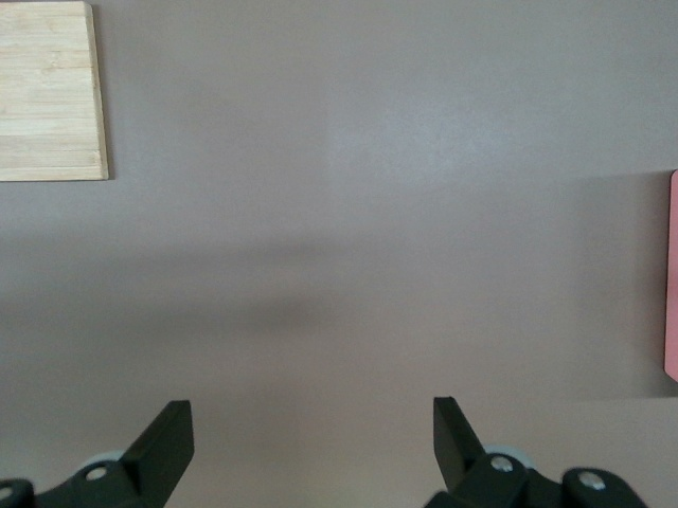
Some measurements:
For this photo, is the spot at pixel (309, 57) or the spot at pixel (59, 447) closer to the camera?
the spot at pixel (309, 57)
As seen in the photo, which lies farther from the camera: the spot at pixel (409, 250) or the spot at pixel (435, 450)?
the spot at pixel (409, 250)
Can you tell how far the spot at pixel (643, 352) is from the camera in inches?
23.6 inches
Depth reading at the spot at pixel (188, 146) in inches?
23.2 inches
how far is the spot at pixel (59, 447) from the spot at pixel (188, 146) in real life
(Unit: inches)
21.4 inches
